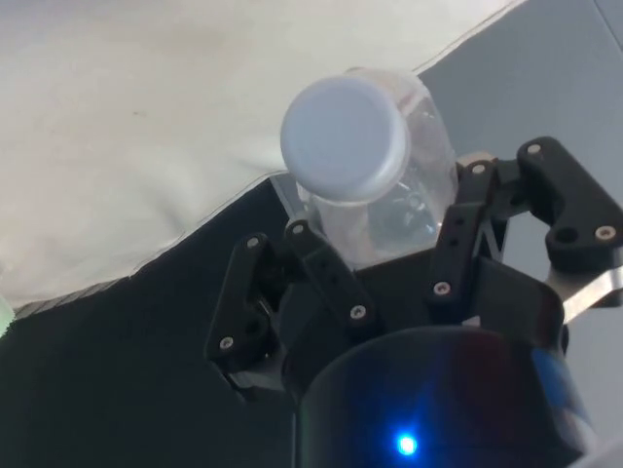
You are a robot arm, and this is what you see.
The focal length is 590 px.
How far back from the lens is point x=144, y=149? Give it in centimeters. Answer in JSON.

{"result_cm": 46.7}

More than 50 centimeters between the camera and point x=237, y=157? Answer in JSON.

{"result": true}

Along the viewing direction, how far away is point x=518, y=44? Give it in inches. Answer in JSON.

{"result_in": 47.9}

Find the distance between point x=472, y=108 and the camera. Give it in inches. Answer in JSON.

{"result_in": 51.6}

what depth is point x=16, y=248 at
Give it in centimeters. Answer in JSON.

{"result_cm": 54.4}

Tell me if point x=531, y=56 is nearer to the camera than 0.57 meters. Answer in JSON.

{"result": false}

